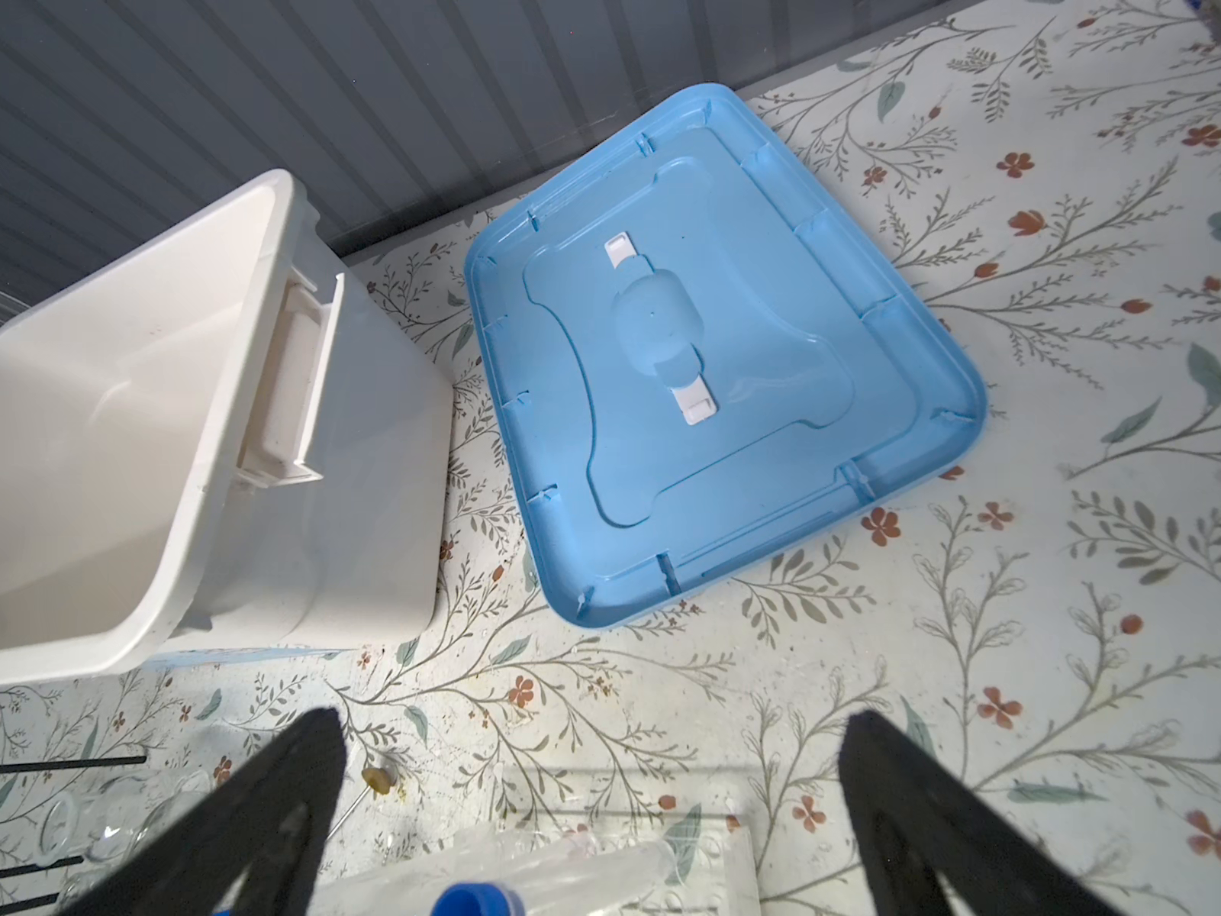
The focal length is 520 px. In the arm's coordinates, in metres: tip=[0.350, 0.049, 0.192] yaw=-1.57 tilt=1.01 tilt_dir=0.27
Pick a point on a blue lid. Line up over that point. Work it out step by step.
Blue lid: pixel (734, 383)
Where the gripper would land: (737, 735)
Error right in the image: about 0.024 m
Error up in the image: about 0.172 m
Image right, in the arm's axes = (cos(yaw), sin(yaw)) = (cos(-1.57), sin(-1.57)) = (0.001, -1.000)
Image up, in the arm's axes = (-sin(yaw), cos(yaw)) = (1.000, 0.001)
Move = error right * image right + error up * image up = 0.024 * (0.001, -1.000) + 0.172 * (1.000, 0.001) = (0.172, -0.024) m
Goal = tip + move = (0.350, 0.049) + (0.172, -0.024) = (0.522, 0.025) m
Distance to move = sqrt(0.172^2 + (-0.024)^2) = 0.174 m
Lined up to begin with (within 0.02 m)? 0.174 >= 0.02, so no
